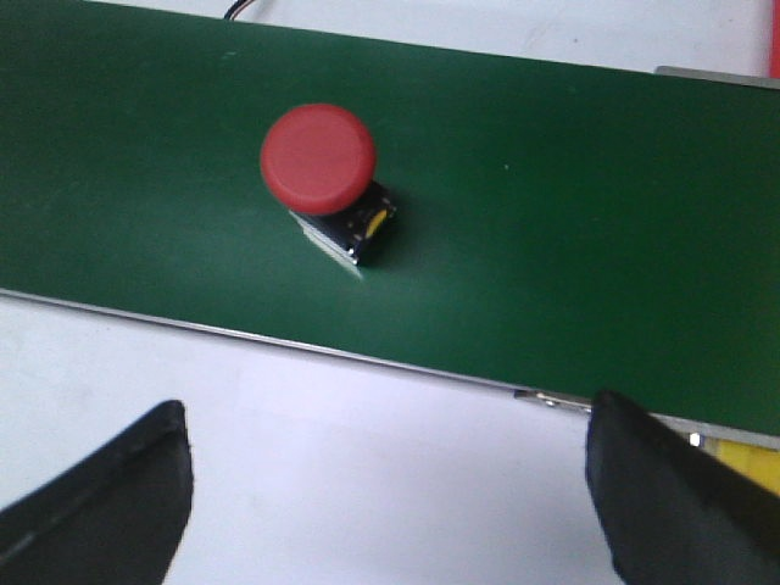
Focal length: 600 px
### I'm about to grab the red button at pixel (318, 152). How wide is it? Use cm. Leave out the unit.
3.8

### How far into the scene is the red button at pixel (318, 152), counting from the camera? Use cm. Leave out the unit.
19.7

